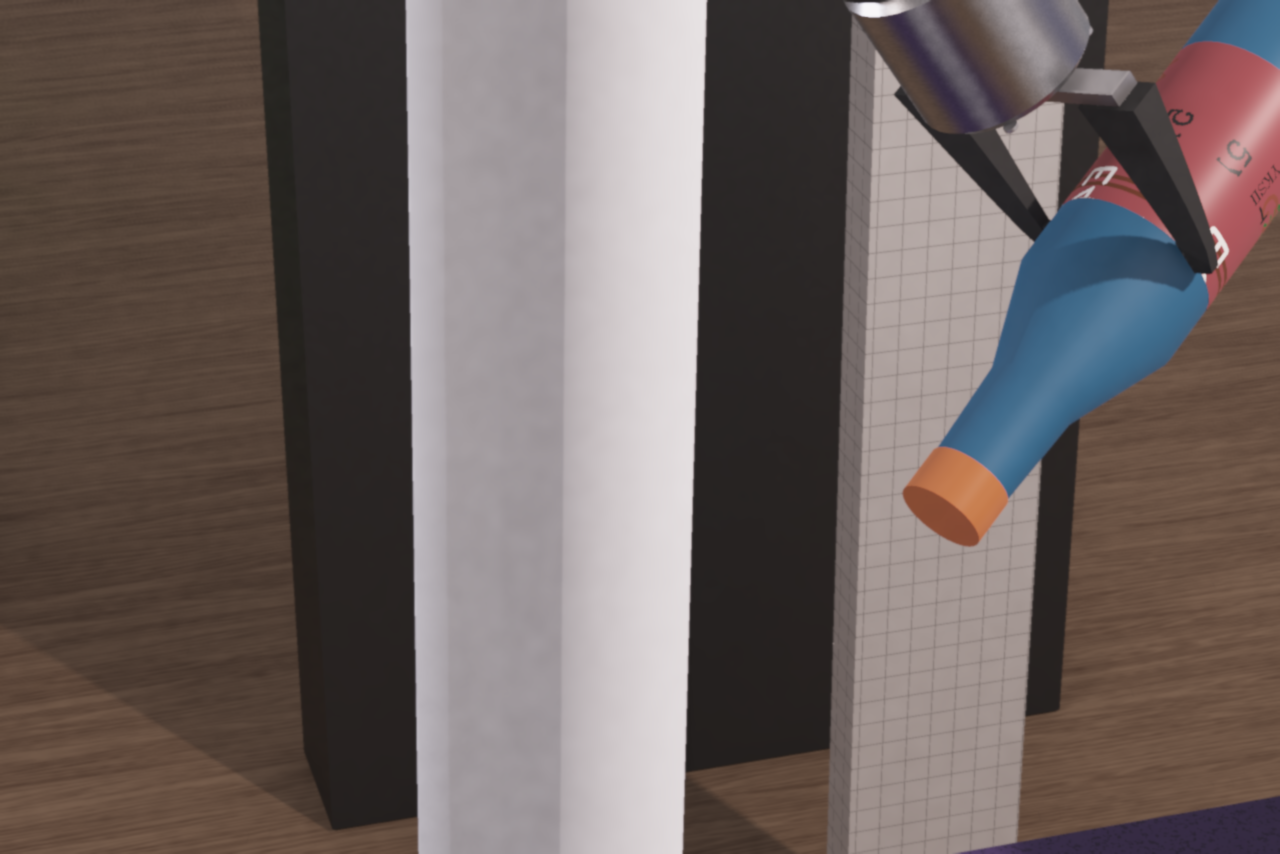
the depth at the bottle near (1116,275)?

about 96 centimeters

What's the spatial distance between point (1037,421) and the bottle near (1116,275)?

about 5 centimeters

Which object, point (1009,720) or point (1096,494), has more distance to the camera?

point (1096,494)

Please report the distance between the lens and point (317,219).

about 236 centimeters

